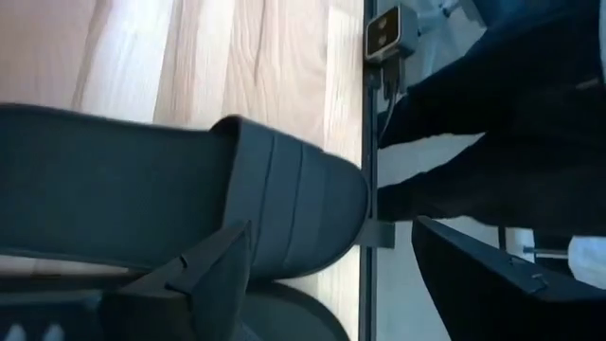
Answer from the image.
Measured left/right from the fingertips, the dark grey thong flip-flop at 120,189 sits 11.7 cm to the left.
The forward offset of the dark grey thong flip-flop at 120,189 from the gripper's fingertips along the gripper's axis is 6.5 cm.
